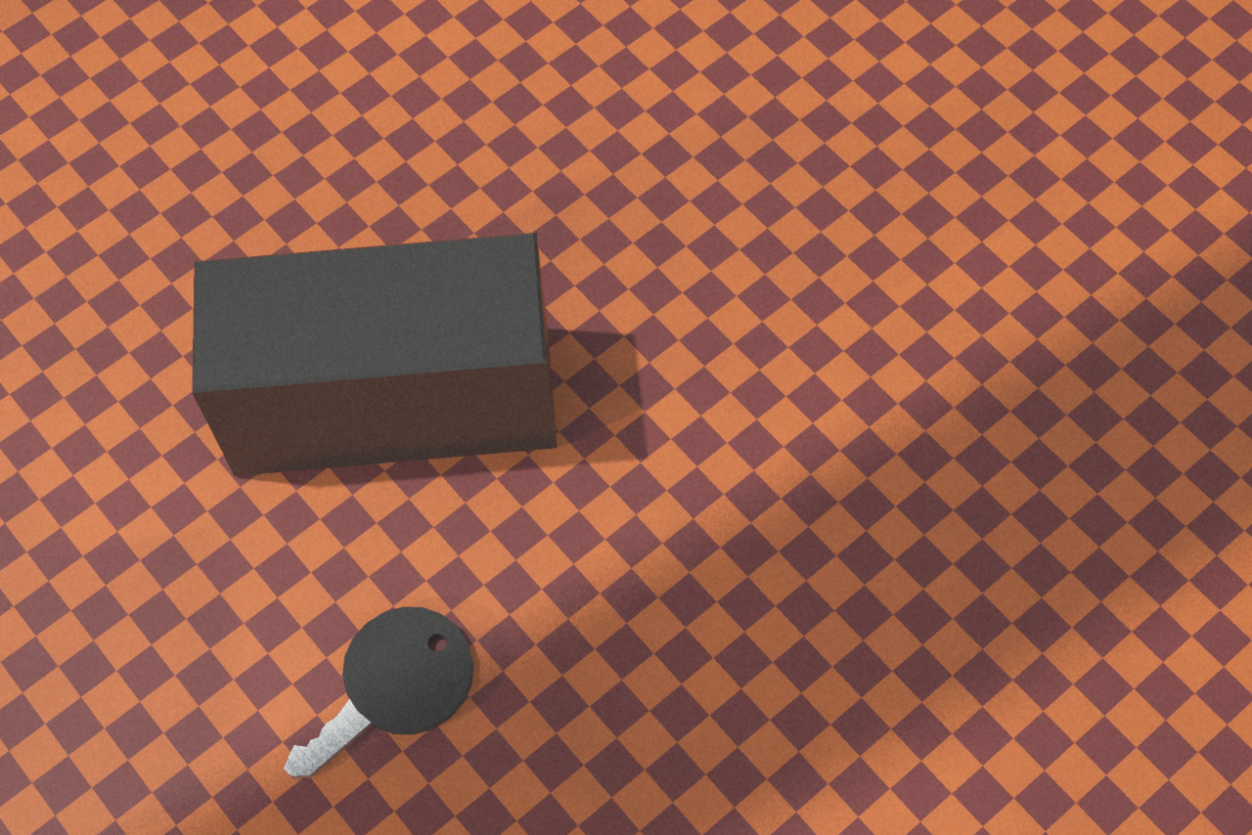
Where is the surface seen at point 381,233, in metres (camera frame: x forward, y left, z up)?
(0.435, 0.058, 0.044)

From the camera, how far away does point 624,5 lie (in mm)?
463

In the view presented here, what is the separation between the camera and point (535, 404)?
38.8 cm

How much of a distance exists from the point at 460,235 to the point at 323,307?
0.065 metres

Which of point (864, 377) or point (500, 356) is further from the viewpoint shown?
point (864, 377)

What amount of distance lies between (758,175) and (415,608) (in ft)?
0.440

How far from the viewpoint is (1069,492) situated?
403mm

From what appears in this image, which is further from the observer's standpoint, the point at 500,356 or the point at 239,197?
the point at 239,197

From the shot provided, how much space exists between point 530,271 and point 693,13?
4.50 inches

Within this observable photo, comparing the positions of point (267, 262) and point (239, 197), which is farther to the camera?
point (239, 197)

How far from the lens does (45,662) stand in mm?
390

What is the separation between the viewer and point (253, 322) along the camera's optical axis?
1.234ft

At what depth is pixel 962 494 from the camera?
0.403 metres

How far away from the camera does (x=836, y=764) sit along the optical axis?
14.87 inches

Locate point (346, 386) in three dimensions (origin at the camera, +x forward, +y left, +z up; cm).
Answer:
(37.4, 5.7, 0.6)

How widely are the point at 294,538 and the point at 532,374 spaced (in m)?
0.068

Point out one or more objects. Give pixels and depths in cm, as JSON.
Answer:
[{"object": "box", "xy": [374, 354], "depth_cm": 37.2}]

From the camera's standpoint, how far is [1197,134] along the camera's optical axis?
0.443 metres
